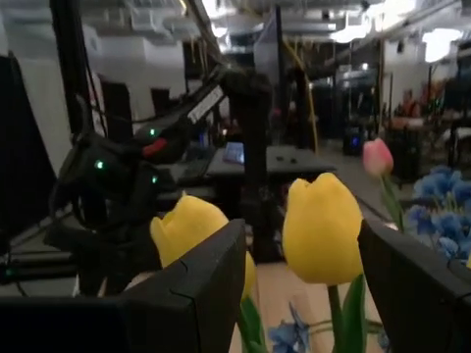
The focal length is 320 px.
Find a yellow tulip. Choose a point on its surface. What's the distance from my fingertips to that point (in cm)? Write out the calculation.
Where the fingertips would meet: at (306, 232), depth ≈ 10.9 cm
Yellow tulip: at (324, 215), depth ≈ 12.6 cm
Forward = object depth − fingertip depth = 12.6 − 10.9 = 1.7 cm
Right of the fingertips ≈ 0.9 cm
Down from the fingertips ≈ -0.4 cm
Distance = √(forward² + right² + down²) = √(1.7² + 0.9² + (-0.4)²) = 2.0 cm
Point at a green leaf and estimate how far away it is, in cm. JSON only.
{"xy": [354, 318], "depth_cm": 14.9}
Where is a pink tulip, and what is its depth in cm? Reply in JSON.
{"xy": [376, 153], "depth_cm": 39.4}
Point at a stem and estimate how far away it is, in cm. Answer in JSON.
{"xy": [333, 289], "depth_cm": 14.0}
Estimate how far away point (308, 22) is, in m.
4.903
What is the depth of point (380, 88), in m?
5.323
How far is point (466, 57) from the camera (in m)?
4.715
